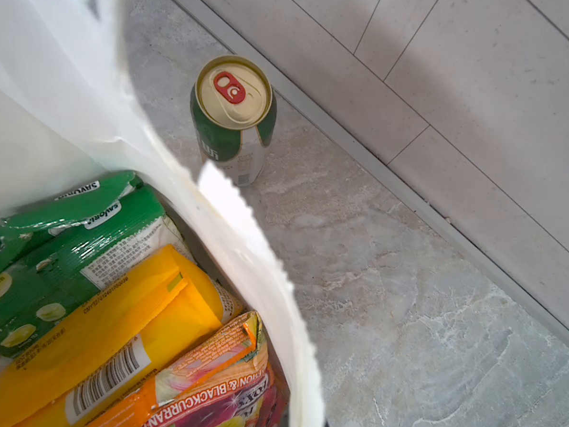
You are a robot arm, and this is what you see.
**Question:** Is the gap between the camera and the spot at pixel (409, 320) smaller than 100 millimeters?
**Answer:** No

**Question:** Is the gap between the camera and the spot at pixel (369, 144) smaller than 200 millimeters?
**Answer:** No

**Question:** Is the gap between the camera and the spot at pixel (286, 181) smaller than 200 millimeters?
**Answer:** No

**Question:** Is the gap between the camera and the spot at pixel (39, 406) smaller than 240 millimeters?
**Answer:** Yes

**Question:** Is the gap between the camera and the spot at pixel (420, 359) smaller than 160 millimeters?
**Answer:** No

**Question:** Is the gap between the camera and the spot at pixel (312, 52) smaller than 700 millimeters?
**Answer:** Yes

